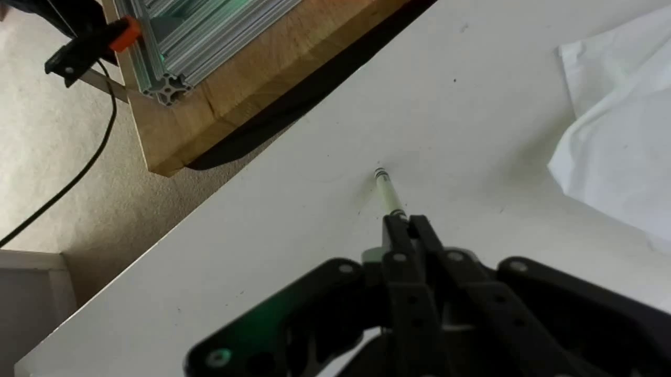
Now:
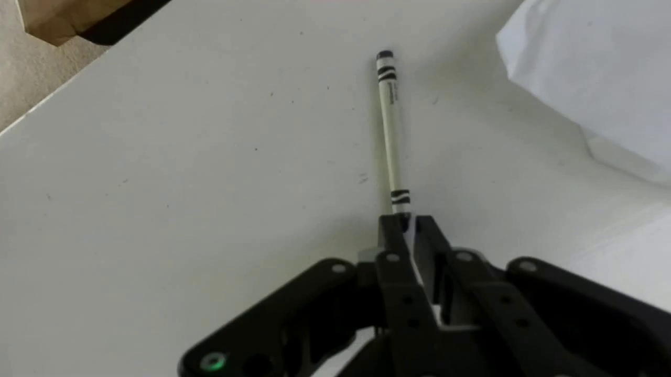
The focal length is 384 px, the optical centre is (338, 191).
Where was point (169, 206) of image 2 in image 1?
hidden
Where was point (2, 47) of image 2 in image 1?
[96, 164]
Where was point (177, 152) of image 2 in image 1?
[283, 266]
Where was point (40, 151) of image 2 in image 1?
[169, 270]
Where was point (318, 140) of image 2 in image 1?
hidden
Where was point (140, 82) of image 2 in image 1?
[249, 210]
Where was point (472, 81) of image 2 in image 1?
[530, 191]
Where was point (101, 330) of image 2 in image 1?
out of view
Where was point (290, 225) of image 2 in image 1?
hidden
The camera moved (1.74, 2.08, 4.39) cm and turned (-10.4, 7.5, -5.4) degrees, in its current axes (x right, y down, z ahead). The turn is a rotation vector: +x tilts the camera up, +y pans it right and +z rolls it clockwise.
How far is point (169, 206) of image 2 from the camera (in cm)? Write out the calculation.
Match in image 1: hidden, so can't triangulate
Estimated depth: about 22.5 cm
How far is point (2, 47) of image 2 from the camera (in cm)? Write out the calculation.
Match in image 1: (96, 164)
Lens distortion: small
Without the rotation = (96, 164) rotated by (10.4, -7.5, 5.4) degrees = (15, 57)
Disparity in x = 15 - 2 = 13 px
Pixels from centre = 15 - 338 = -323 px
Depth = (focal length * move right - pixels from centre * move ahead) / disparity = (384 * 1.74 - (-323) * 4.39) / 13 = (668.16 - (-1417.97)) / 13 = 2086.13 / 13 = 160.5 cm
